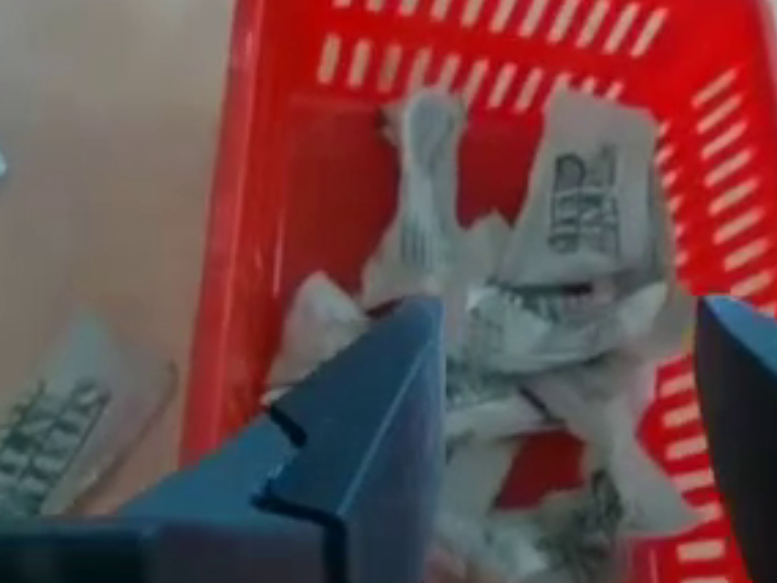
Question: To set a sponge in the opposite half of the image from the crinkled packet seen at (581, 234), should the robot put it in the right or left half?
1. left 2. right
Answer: 1

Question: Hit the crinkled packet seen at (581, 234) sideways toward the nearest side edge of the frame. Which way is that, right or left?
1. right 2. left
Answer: 1

